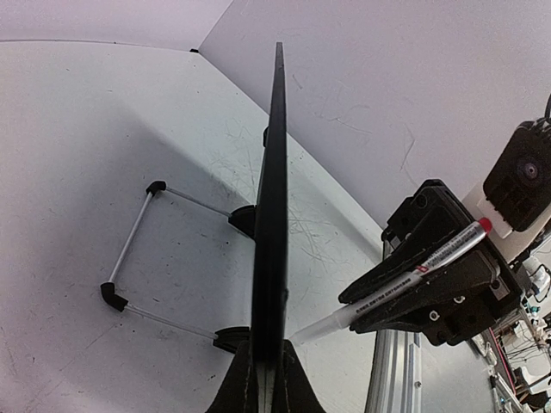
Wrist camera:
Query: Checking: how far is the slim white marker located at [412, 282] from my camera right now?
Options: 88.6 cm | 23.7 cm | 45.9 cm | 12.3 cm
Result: 12.3 cm
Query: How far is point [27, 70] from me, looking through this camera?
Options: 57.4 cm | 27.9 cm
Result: 27.9 cm
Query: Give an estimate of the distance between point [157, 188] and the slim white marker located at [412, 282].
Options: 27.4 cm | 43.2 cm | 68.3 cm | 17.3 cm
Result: 27.4 cm
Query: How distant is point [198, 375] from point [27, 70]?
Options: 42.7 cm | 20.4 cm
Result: 42.7 cm
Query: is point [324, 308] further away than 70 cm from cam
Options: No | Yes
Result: No
